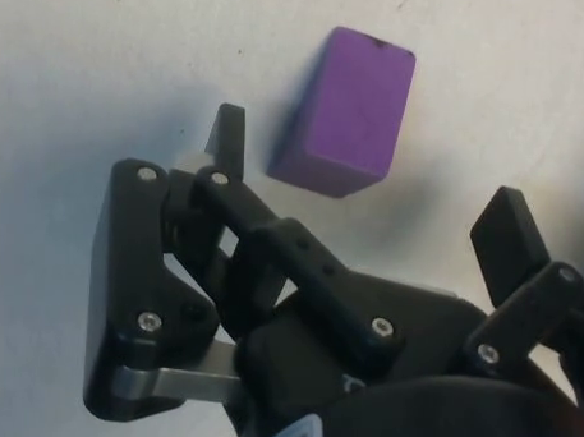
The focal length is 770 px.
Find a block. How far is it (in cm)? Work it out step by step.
Location: (341, 111)
Endpoints: (319, 193), (372, 37)
Size in pixels = √((372 - 319)² + (193 - 37)²) = 165 px
Real size ≈ 5.6 cm
Distance = focal length × real size / size in pixels = 770 × 5.6 / 165 = 26.1 cm
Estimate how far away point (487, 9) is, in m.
0.24
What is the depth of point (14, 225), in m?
0.29
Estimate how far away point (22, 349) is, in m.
0.33
